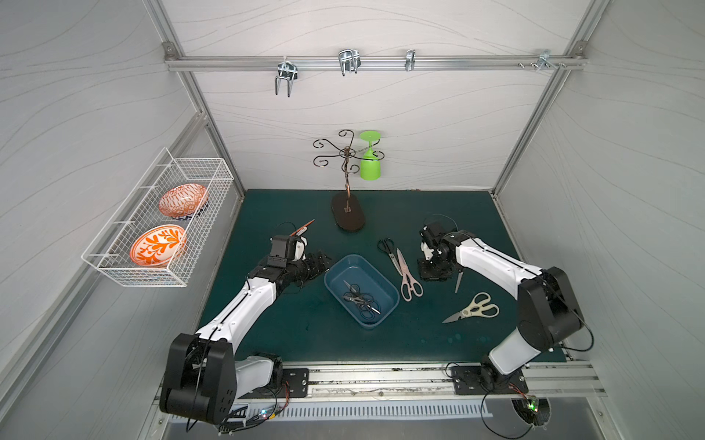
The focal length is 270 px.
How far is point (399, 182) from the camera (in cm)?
122.6
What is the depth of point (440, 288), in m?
0.94
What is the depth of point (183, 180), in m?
0.81
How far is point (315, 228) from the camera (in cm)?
111.4
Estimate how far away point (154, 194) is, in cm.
69.5
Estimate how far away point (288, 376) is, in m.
0.76
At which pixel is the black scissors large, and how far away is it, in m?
(385, 243), 1.048 m
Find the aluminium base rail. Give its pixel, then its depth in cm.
(331, 382), 76.7 cm
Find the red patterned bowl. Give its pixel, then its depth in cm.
(181, 202), 73.9 cm
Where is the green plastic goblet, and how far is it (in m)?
(369, 164), 1.007 m
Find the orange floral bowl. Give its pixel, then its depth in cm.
(157, 245), 64.5 cm
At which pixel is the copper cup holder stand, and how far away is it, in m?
(348, 209), 1.147 m
